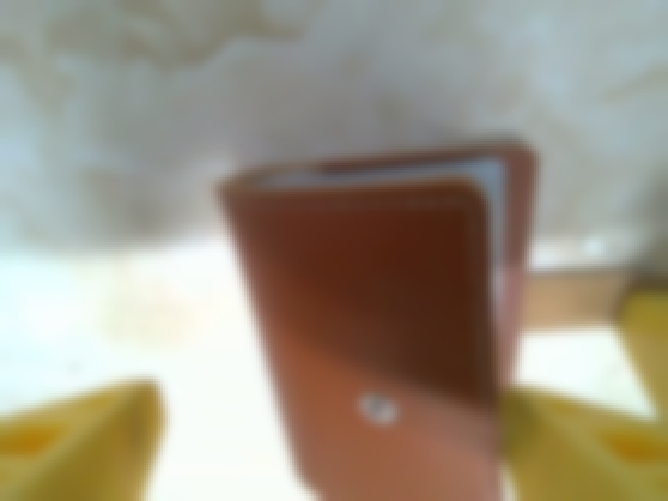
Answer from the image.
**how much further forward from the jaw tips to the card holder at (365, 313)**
0.7 centimeters

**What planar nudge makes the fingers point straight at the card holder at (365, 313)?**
0.8 centimeters right, 2.0 centimeters up

